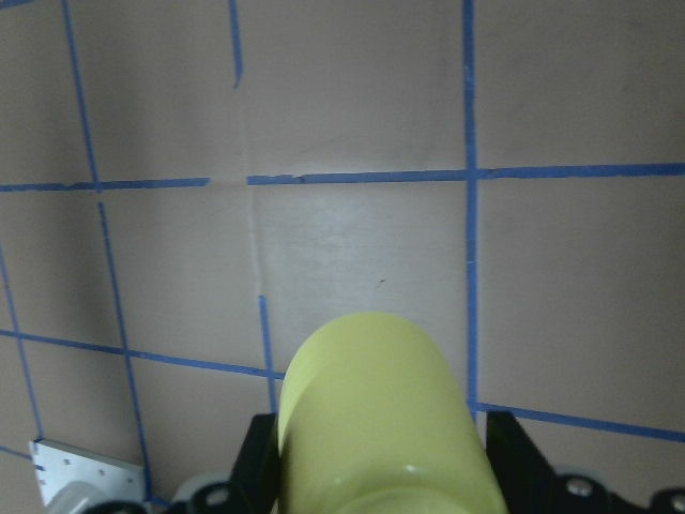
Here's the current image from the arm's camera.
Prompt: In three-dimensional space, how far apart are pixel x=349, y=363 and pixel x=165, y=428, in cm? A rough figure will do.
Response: 66 centimeters

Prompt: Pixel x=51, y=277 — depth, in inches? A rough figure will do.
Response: 29 inches

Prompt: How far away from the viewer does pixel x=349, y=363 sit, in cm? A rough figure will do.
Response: 15 centimeters

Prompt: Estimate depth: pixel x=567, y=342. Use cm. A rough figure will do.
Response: 47 centimeters

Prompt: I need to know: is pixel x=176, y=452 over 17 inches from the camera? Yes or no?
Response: yes

